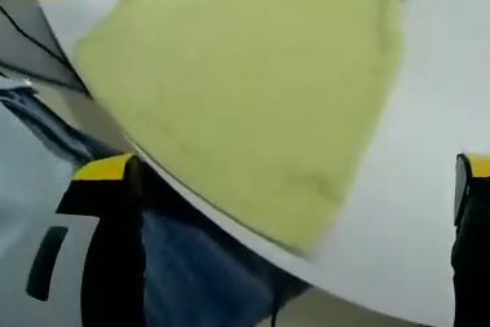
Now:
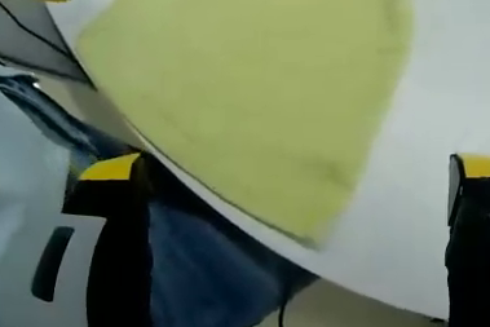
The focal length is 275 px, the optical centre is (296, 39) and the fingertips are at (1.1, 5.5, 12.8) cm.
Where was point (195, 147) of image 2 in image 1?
[190, 158]
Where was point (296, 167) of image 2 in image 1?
[289, 180]
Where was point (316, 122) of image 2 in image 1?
[307, 137]
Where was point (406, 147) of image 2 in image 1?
[397, 162]
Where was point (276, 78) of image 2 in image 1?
[269, 94]
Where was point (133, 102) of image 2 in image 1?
[131, 114]
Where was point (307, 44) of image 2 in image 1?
[300, 62]
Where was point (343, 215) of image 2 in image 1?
[332, 227]
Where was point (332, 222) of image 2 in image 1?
[322, 234]
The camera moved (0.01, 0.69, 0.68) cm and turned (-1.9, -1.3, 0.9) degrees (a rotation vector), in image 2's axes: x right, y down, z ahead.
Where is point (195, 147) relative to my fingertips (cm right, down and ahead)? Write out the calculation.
In image 1: (190, 158)
Lens distortion: too large to triangulate
Depth ≈ 18.0 cm
Right of the camera ≈ -7.4 cm
Down from the camera ≈ 7.9 cm
Offset = (right, down, depth) - fingertips = (-7.4, 7.9, 18.0) - (1.1, 5.5, 12.8) = (-8.5, 2.4, 5.2) cm
Between the fingers? no
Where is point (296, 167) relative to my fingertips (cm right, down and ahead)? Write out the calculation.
In image 1: (289, 180)
Lens distortion: too large to triangulate
Depth ≈ 16.0 cm
Right of the camera ≈ 0.0 cm
Down from the camera ≈ 8.1 cm
Offset = (right, down, depth) - fingertips = (0.0, 8.1, 16.0) - (1.1, 5.5, 12.8) = (-1.1, 2.6, 3.2) cm
Between the fingers? no
